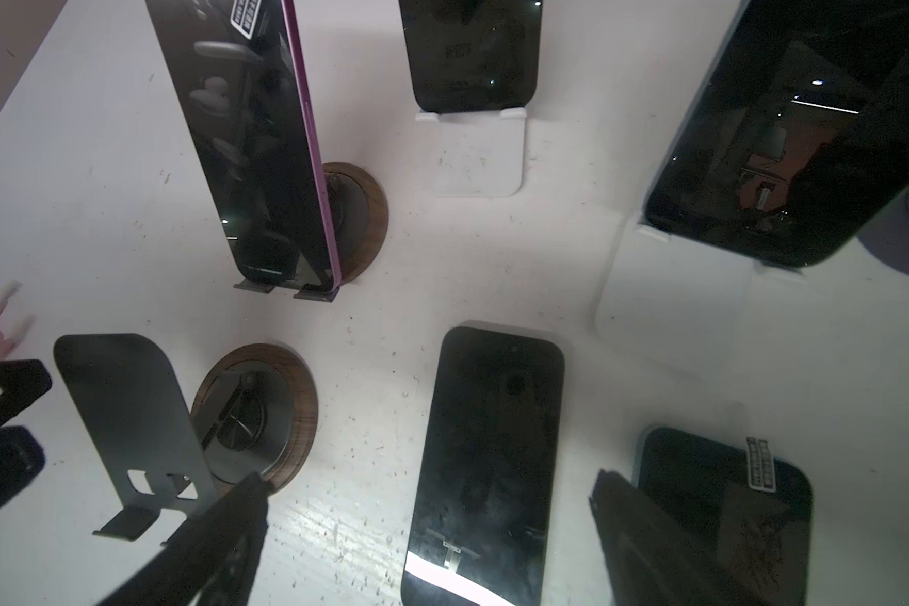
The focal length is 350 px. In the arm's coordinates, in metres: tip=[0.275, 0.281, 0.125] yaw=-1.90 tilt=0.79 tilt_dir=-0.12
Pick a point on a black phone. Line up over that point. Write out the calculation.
Black phone: pixel (475, 555)
Going straight down, the gripper lands at: (474, 449)
Error right in the image: about -0.001 m
Error up in the image: about -0.049 m
Image right, in the arm's axes = (cos(yaw), sin(yaw)) = (cos(-1.90), sin(-1.90)) = (-0.323, -0.946)
Image up, in the arm's axes = (-sin(yaw), cos(yaw)) = (0.946, -0.323)
Move = error right * image right + error up * image up = -0.001 * (-0.323, -0.946) + (-0.049) * (0.946, -0.323) = (-0.046, 0.017) m
Target = tip + move = (0.275, 0.281) + (-0.046, 0.017) = (0.229, 0.298) m
Distance to move = sqrt((-0.046)^2 + 0.017^2) = 0.049 m
Lined up before the move (within 0.02 m)? 0.049 >= 0.02, so no
